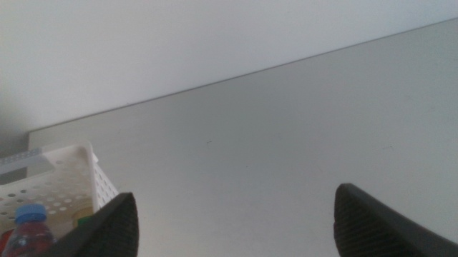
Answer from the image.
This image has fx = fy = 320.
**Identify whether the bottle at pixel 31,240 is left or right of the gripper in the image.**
left

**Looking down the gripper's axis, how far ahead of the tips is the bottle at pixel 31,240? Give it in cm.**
18.9

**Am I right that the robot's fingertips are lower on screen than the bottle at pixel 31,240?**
no

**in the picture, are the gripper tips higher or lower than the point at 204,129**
lower

